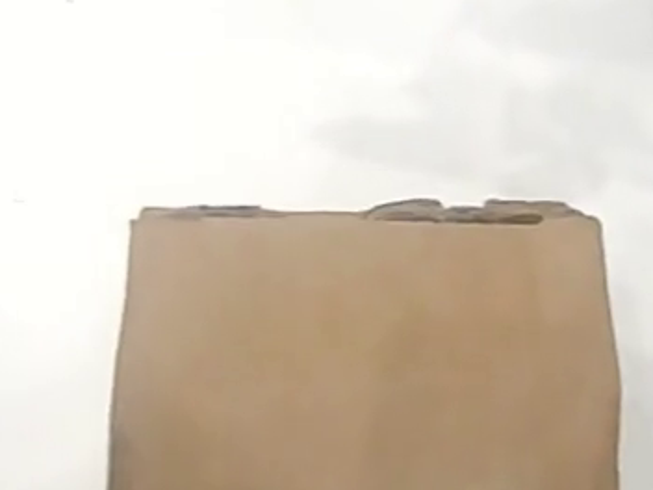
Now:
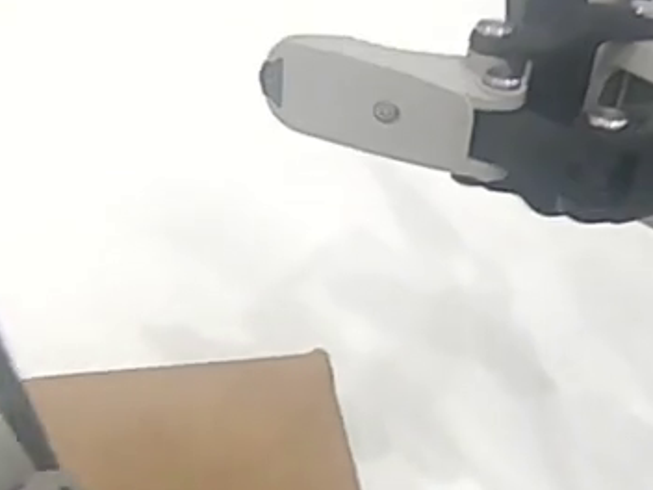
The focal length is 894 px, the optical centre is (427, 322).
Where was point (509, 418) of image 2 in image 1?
out of view
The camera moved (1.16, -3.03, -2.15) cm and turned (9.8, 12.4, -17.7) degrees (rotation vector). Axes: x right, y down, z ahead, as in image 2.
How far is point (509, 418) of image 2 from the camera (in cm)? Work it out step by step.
Same point in image 1: out of view, so can't triangulate
Estimated depth: about 31.5 cm
